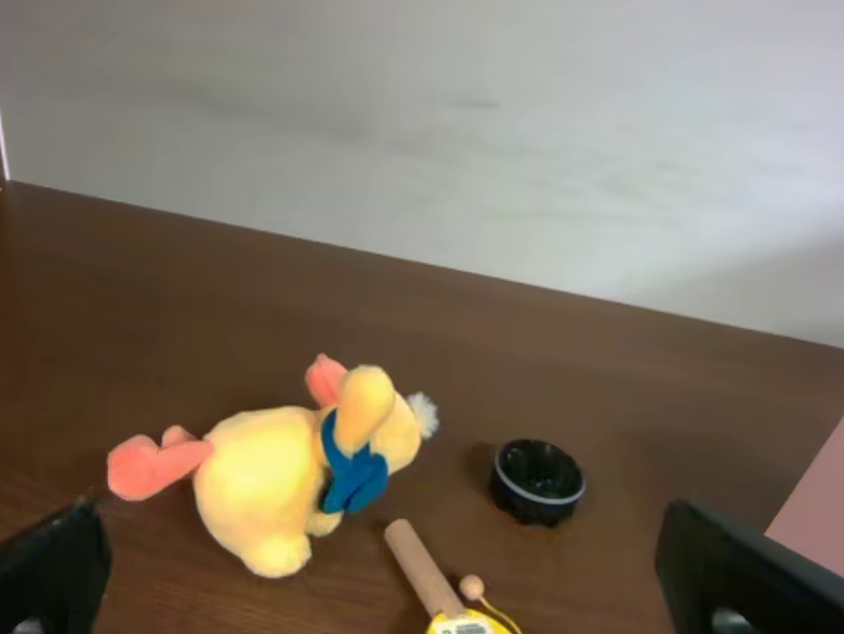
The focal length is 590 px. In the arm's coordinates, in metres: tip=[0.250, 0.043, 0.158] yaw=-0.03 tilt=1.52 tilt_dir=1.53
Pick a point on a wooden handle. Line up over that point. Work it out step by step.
Wooden handle: at (427, 579)
Going straight down, the gripper lands: below the picture
Offset right in the picture ~ 0.043 m
Offset up in the picture ~ 0.115 m
Picture right, in the arm's axes = (cos(yaw), sin(yaw)) = (cos(-0.03), sin(-0.03)) = (1.000, -0.030)
Picture up, in the arm's axes = (-sin(yaw), cos(yaw)) = (0.030, 1.000)
Move = offset right * picture right + offset up * picture up = 0.043 * (1.000, -0.030) + 0.115 * (0.030, 1.000) = (0.046, 0.114) m
Goal = tip + move = (0.250, 0.043) + (0.046, 0.114) = (0.296, 0.157) m
Length of the move = sqrt(0.046**2 + 0.114**2) = 0.123 m
Lined up already (within 0.02 m)? 0.123 >= 0.02, so no
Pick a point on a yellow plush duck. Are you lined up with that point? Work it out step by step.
Yellow plush duck: at (296, 465)
Going straight down, the gripper lands: below the picture
Offset right in the picture ~ -0.026 m
Offset up in the picture ~ 0.134 m
Picture right, in the arm's axes = (cos(yaw), sin(yaw)) = (cos(-0.03), sin(-0.03)) = (1.000, -0.030)
Picture up, in the arm's axes = (-sin(yaw), cos(yaw)) = (0.030, 1.000)
Move = offset right * picture right + offset up * picture up = -0.026 * (1.000, -0.030) + 0.134 * (0.030, 1.000) = (-0.022, 0.135) m
Goal = tip + move = (0.250, 0.043) + (-0.022, 0.135) = (0.228, 0.178) m
Length of the move = sqrt((-0.022)**2 + 0.135**2) = 0.137 m
Lined up (within 0.02 m)? 0.137 >= 0.02, so no
